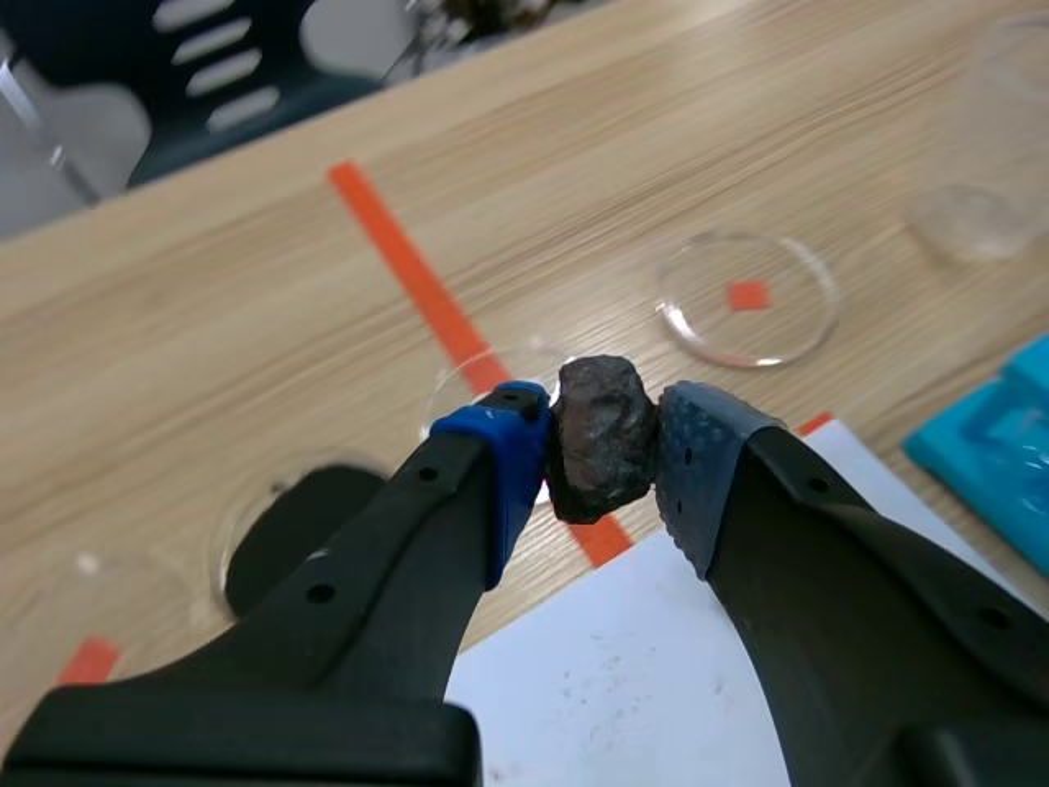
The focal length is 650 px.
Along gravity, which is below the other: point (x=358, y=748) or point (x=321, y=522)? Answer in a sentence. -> It's point (x=321, y=522).
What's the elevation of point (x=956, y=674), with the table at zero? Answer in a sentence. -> Its height is 18.7 cm.
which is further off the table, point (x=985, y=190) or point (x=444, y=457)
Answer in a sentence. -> Point (x=444, y=457) is higher.
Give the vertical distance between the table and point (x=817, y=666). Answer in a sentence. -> Its height is 16.0 cm.
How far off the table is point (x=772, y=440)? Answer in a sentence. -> Its height is 16.3 cm.
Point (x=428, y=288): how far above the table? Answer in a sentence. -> Its height is 0.0 cm.
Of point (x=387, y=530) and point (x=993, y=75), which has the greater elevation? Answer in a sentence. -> It's point (x=387, y=530).
